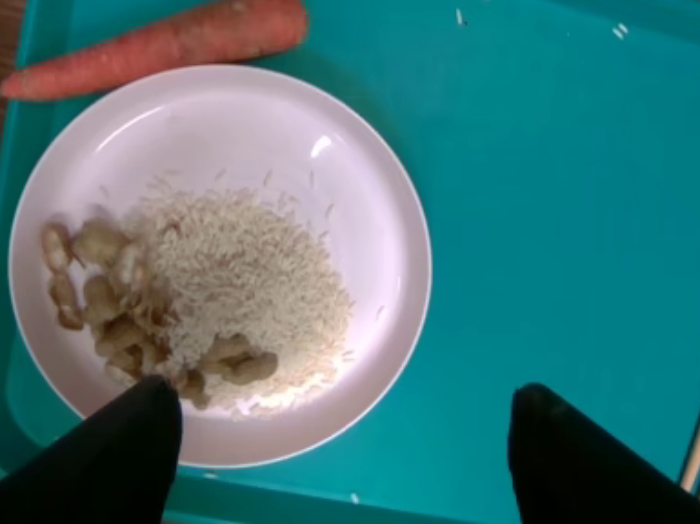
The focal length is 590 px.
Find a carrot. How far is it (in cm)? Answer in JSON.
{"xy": [246, 26], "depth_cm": 23.9}
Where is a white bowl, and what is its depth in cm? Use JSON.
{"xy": [197, 122], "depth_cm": 26.3}
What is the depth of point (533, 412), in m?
0.086
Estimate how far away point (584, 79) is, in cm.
28.6
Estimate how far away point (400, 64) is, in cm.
27.5
